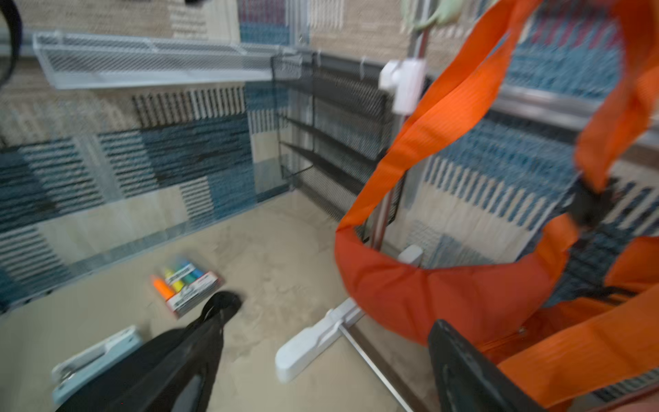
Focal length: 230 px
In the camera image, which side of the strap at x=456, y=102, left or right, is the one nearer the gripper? left
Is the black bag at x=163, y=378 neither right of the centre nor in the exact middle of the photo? yes
